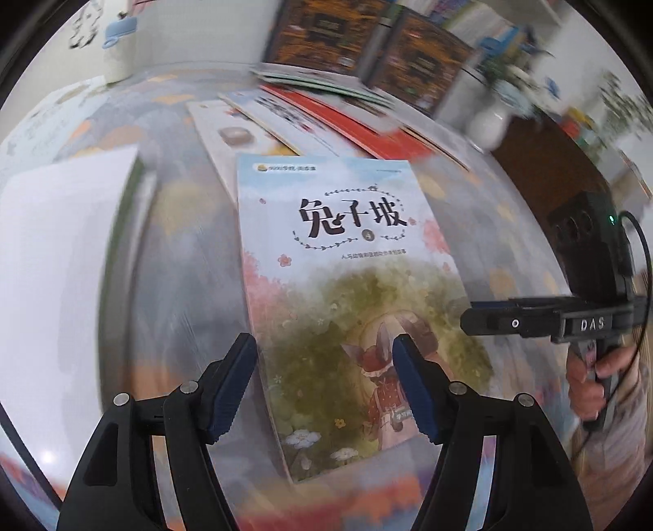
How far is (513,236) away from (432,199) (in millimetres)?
184

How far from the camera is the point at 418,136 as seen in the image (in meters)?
0.34

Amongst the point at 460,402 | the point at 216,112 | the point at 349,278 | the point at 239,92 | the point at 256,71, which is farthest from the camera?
the point at 256,71

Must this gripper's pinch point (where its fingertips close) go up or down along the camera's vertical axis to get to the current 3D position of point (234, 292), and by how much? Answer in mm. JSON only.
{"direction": "up", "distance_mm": 24}

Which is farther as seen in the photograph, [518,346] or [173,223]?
[518,346]

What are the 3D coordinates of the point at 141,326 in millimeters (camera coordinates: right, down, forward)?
(-101, 29, 110)

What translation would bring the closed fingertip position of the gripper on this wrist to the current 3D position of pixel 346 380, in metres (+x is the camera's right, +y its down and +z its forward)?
(0.013, 0.026, 0.003)

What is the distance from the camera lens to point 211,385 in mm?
68

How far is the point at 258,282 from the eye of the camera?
14.6cm

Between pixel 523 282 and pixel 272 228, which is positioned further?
pixel 523 282

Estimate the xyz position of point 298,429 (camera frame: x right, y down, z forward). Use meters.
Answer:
(-0.013, 0.082, 0.112)

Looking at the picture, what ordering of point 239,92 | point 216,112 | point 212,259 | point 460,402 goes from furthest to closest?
point 239,92 → point 216,112 → point 212,259 → point 460,402

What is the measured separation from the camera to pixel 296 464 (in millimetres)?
102

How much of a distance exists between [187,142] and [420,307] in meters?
0.25

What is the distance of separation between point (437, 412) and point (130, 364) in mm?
142

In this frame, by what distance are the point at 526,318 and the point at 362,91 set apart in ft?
1.33

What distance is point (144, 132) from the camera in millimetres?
178

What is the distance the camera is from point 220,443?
0.10 m

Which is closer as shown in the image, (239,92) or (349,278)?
(349,278)

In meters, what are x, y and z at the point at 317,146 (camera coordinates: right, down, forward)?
(-0.006, -0.126, 0.226)

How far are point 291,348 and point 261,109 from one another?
257 mm

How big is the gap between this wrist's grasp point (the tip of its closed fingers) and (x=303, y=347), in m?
0.01

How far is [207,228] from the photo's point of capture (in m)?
0.15

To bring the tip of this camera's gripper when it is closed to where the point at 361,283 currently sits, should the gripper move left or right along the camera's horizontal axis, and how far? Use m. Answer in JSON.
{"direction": "right", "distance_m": 0.025}

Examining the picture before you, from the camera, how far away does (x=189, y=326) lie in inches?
4.74

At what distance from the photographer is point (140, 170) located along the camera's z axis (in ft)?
0.46

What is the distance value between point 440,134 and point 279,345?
1.575ft
